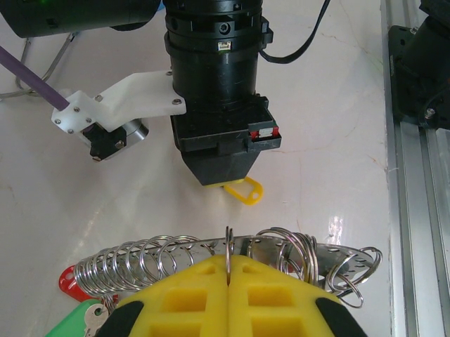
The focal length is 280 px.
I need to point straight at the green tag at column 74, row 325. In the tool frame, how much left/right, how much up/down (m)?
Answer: Aligning the claw with the green tag at column 74, row 325 in the end effector's frame takes 0.109 meters left and 0.112 meters down.
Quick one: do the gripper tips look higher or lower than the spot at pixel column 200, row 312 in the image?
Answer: In the image, the gripper tips appear higher than the spot at pixel column 200, row 312.
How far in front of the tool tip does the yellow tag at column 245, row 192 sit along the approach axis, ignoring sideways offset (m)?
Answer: That'd be 0.159 meters.
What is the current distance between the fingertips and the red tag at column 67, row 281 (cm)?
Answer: 17.4 centimeters away.
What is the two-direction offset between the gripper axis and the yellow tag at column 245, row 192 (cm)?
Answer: It's 1.7 centimeters right and 6.3 centimeters down in the gripper's frame.
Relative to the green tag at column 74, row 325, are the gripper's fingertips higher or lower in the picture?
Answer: The gripper's fingertips are higher in the picture.
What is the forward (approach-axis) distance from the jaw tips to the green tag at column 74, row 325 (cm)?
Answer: Still 5.6 centimeters.
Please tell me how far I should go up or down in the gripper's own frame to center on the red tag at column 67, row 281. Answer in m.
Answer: In gripper coordinates, the vertical correction needed to align with the red tag at column 67, row 281 is 0.095 meters down.
